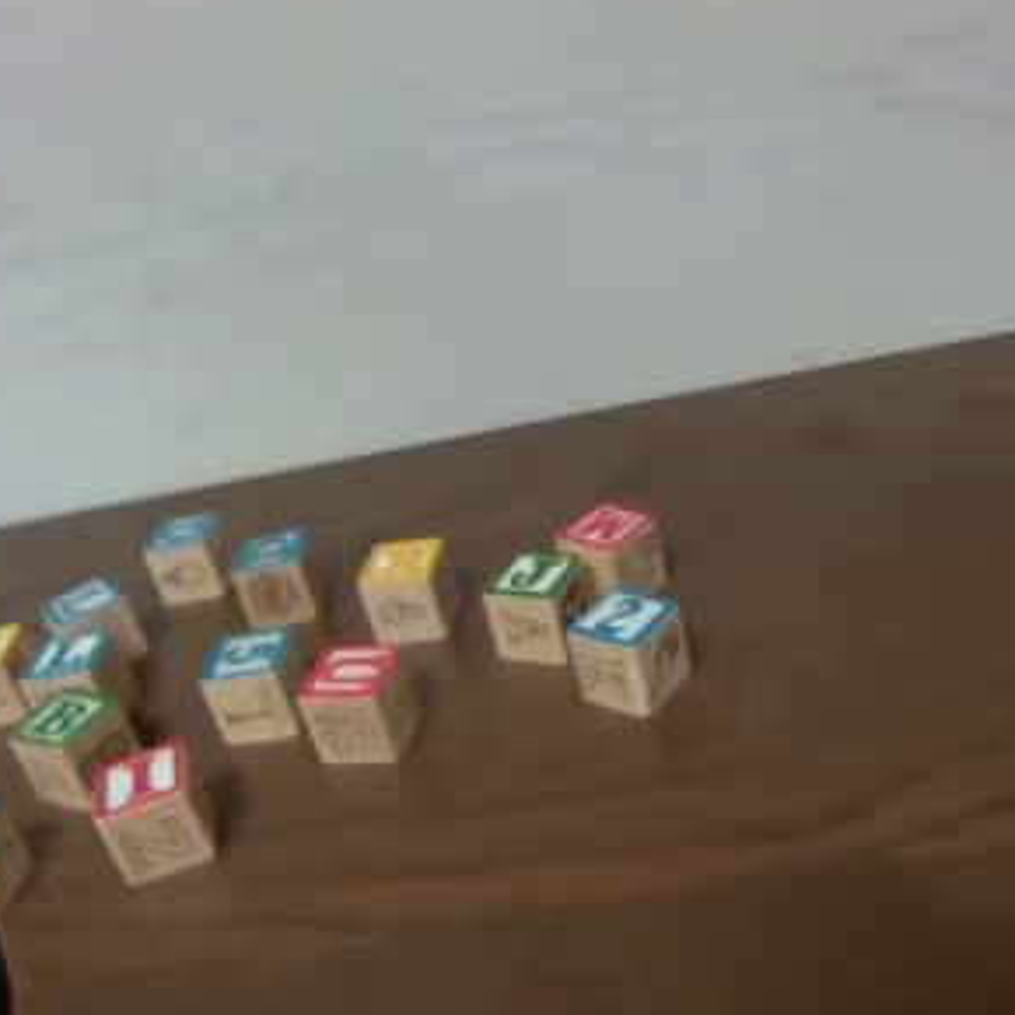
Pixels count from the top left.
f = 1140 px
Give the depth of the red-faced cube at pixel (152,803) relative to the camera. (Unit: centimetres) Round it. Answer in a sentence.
The red-faced cube at pixel (152,803) is at a depth of 35 cm.
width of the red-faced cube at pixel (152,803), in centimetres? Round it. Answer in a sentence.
The red-faced cube at pixel (152,803) measures 3 cm across.
